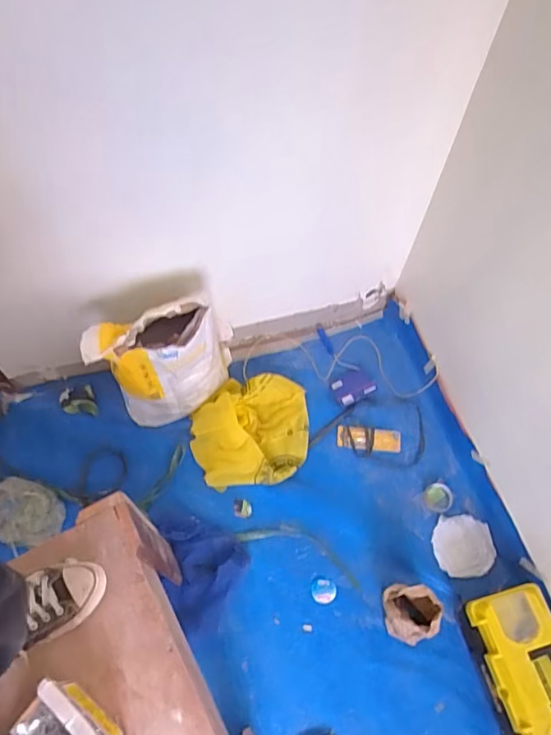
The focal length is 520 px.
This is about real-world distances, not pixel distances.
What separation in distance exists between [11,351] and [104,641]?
3.310 feet

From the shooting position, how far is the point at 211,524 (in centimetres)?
148.7

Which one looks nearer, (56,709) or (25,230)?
(56,709)

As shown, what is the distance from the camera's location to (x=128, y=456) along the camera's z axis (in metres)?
1.62

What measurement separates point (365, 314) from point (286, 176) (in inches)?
23.51

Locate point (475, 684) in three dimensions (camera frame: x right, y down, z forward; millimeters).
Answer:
(494, 785, 1297)

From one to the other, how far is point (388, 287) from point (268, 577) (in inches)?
37.37

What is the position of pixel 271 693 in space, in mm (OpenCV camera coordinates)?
(-10, 816, 1311)

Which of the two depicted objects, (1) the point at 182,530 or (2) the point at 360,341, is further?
(2) the point at 360,341

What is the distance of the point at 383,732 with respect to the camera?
127.7 cm

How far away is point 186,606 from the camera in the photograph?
136.8 cm

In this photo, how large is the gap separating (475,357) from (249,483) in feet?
2.45

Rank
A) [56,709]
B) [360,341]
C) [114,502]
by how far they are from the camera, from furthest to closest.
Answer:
[360,341], [114,502], [56,709]

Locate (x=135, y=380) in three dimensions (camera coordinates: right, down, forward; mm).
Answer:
(-369, 34, 1374)

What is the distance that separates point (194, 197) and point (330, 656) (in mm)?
1227

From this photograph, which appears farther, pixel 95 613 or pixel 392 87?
pixel 392 87

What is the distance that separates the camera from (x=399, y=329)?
65.51 inches

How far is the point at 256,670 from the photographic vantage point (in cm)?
133.1

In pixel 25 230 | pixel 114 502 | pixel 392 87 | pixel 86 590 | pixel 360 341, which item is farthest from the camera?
pixel 360 341

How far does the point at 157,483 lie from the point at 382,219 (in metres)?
1.02

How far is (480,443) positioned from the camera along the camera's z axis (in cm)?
149.6

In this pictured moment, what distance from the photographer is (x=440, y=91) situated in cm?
118.6

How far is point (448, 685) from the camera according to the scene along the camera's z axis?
1.30 meters
